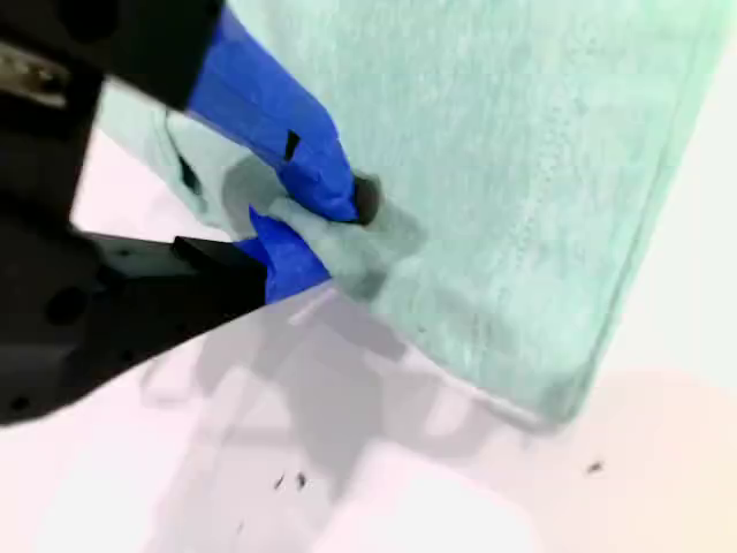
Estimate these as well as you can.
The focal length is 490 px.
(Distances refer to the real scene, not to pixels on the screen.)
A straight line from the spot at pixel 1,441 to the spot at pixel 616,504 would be twenty centimetres long.
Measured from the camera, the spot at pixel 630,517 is ten centimetres away.
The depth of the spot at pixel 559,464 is ten centimetres.
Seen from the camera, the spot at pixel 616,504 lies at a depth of ten centimetres.
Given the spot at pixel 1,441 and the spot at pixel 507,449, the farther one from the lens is the spot at pixel 1,441.
